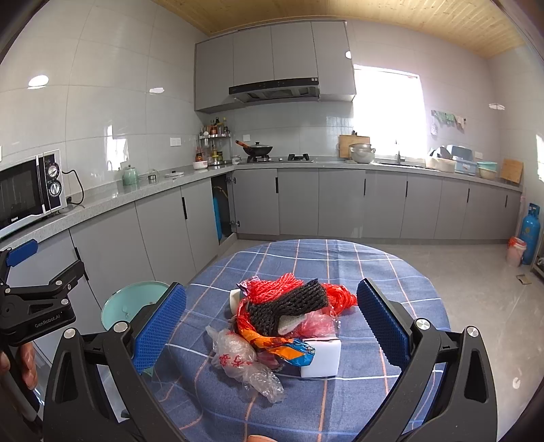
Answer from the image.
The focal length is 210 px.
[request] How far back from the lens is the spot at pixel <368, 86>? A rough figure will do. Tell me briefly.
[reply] About 1.9 meters.
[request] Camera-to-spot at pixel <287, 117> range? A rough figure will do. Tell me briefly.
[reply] The spot at pixel <287, 117> sits about 2.2 meters away.
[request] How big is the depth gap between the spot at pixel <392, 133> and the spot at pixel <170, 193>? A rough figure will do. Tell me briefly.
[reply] Approximately 0.8 meters.
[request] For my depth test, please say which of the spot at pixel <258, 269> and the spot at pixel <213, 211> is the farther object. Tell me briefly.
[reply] The spot at pixel <213, 211> is farther.
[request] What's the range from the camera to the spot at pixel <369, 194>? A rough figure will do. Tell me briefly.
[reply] 1.8 meters.
